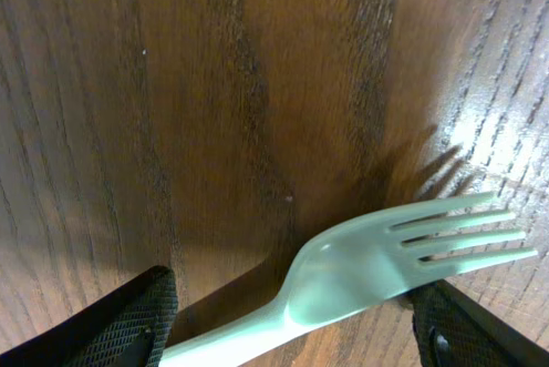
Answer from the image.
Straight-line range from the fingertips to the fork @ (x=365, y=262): 2.3 cm.
